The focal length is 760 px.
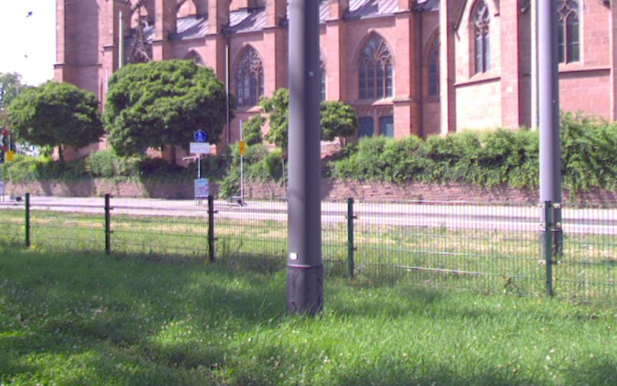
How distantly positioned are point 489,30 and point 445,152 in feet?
29.2

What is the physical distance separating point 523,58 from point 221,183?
16826 mm

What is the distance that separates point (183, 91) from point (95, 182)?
10.2m

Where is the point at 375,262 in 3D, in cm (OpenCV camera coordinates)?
(101, 101, 1164)

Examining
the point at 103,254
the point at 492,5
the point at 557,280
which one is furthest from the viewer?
the point at 492,5

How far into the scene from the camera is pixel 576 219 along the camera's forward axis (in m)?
26.1

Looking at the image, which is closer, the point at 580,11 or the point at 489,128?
the point at 580,11

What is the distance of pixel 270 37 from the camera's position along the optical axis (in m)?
53.9

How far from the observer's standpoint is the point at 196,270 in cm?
1104

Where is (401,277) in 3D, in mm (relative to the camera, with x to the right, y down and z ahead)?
(1184, 1059, 9947)

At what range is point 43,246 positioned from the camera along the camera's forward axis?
15.2 metres

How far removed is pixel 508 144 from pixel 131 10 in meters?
41.5

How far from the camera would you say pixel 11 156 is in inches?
1829

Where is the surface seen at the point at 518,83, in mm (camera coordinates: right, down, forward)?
(9927, -5085, 36480)

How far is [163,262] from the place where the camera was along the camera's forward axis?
12465 mm

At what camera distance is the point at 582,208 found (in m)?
29.6

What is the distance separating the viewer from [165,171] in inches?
1760

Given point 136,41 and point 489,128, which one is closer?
point 489,128

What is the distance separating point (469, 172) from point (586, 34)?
924 centimetres

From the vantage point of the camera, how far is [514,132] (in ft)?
104

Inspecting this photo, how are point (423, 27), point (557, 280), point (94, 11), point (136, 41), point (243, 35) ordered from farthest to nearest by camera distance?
point (94, 11)
point (136, 41)
point (243, 35)
point (423, 27)
point (557, 280)

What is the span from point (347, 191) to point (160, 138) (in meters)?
12.0

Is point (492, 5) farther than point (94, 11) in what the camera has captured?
No
